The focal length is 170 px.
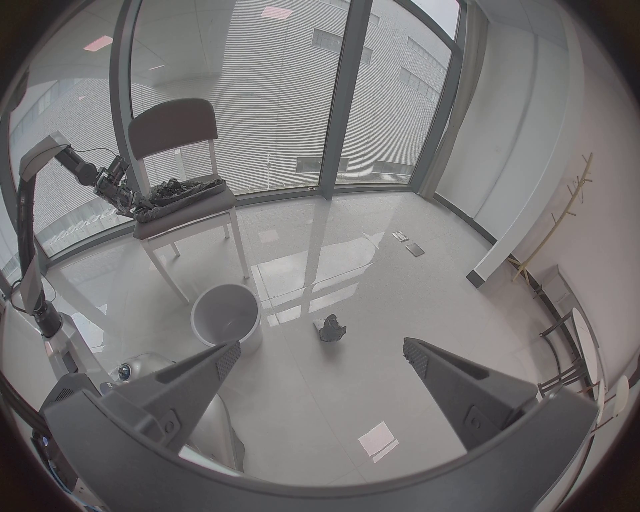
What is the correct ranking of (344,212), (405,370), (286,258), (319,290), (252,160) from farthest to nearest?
(344,212) > (252,160) > (286,258) > (319,290) > (405,370)

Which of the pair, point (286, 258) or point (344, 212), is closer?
point (286, 258)

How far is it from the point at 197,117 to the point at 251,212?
0.810m

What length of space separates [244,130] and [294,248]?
915mm

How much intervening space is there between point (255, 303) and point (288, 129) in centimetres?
126.7

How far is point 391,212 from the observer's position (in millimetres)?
1620

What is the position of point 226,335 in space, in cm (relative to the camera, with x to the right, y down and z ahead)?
(-39.1, 33.0, 63.3)

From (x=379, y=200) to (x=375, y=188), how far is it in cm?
22.8

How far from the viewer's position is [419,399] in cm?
53.8

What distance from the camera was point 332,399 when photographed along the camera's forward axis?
533mm

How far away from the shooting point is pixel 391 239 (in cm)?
129.9

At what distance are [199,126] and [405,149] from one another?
2101mm

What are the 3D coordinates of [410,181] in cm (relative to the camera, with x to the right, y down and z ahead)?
(130.3, -108.4, 219.8)

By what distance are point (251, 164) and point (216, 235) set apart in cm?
61.2

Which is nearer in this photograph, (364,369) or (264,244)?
(364,369)

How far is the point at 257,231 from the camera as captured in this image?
113.4 cm

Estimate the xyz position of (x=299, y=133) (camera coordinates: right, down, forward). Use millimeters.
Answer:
(-159, -976, 1187)

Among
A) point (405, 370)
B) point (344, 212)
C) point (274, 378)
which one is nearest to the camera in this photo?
point (274, 378)

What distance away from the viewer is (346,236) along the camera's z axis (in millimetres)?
1227

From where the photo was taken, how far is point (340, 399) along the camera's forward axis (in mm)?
534

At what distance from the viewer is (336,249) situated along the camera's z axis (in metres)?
1.119

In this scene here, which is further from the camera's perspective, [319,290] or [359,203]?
[359,203]

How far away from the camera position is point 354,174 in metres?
1.706
